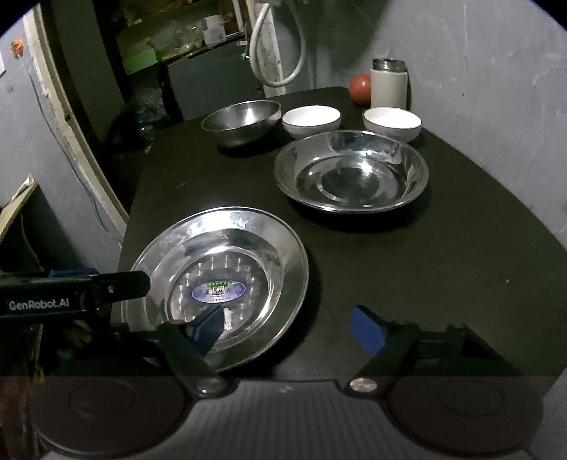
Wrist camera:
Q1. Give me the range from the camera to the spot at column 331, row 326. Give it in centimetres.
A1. 17.9cm

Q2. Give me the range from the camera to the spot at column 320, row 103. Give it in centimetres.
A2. 49.1cm

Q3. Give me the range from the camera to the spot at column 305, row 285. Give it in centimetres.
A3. 17.6cm

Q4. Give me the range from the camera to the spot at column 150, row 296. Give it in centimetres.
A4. 20.2cm

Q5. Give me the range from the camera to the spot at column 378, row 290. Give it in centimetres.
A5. 19.3cm

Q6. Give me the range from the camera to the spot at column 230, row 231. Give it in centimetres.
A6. 23.6cm

